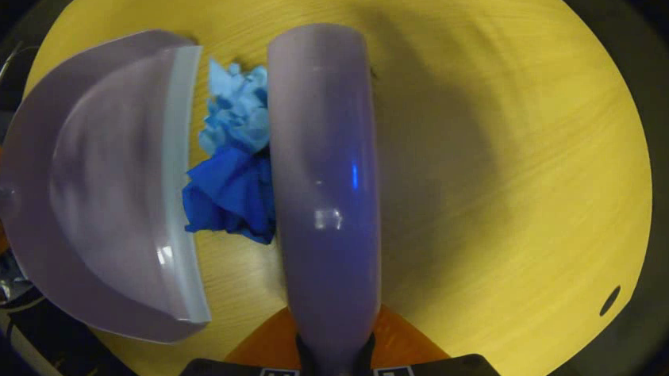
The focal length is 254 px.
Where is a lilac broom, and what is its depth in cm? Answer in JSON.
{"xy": [326, 176], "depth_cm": 8.7}
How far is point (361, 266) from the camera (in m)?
0.093
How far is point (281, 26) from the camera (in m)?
0.131
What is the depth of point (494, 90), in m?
0.130
